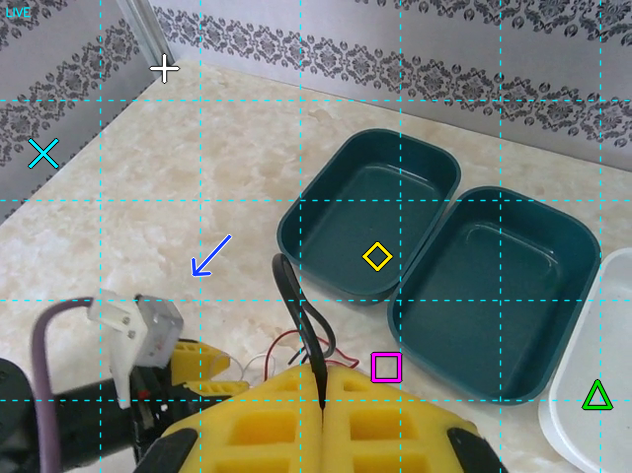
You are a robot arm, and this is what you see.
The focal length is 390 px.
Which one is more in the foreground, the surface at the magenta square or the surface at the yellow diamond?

surface at the magenta square

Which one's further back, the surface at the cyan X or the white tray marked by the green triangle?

surface at the cyan X

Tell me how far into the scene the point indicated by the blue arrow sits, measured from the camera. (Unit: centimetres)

53.0

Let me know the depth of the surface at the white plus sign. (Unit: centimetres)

83.1

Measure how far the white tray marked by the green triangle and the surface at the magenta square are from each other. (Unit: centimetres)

21.8

